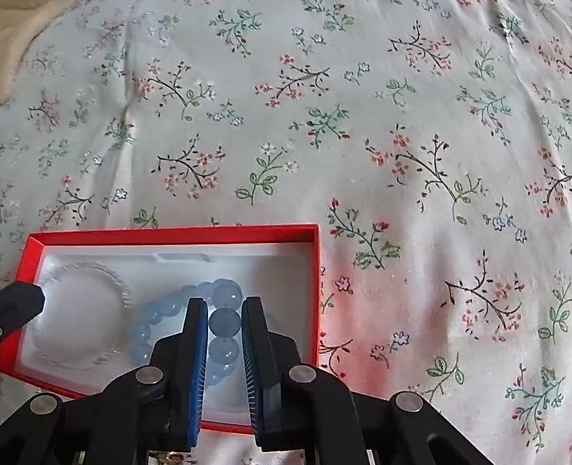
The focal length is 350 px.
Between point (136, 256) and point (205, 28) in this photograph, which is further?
point (205, 28)

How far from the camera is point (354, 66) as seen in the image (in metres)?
0.254

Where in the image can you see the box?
(166, 235)

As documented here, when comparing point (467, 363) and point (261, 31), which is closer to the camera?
point (467, 363)

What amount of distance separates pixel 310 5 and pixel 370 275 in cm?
23.4

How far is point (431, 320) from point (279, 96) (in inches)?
7.60

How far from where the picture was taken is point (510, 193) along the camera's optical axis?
0.650 ft

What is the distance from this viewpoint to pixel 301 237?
0.164 m

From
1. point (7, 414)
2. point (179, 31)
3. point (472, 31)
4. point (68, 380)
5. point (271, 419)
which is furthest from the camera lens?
point (179, 31)

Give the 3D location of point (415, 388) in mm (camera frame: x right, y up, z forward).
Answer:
(72, -82, 163)

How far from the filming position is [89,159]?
0.257 meters

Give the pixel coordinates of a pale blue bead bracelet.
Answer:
[225,321]

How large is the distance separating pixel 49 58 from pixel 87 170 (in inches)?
7.95

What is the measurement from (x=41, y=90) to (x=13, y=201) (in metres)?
0.136

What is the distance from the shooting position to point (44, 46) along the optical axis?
1.033 ft

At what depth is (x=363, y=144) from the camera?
0.226 metres

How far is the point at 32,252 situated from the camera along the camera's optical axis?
0.587 ft

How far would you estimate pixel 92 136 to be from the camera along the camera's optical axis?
0.905ft

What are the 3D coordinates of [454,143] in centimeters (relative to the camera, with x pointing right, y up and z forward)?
(11.9, 5.9, 21.5)

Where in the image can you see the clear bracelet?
(88, 314)
